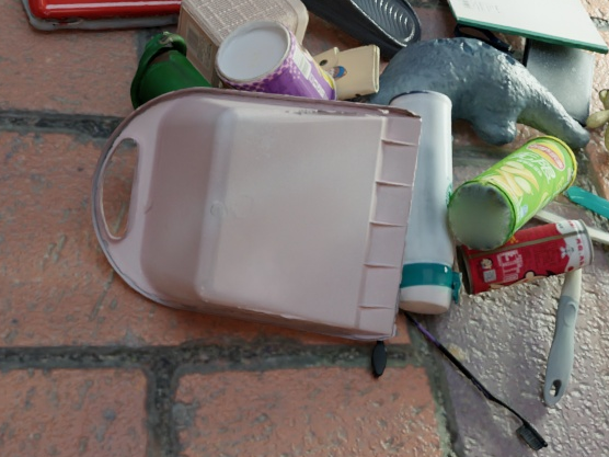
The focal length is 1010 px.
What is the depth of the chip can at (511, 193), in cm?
105.1
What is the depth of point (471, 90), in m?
1.105
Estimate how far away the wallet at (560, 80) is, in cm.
126.7
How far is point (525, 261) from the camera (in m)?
1.008
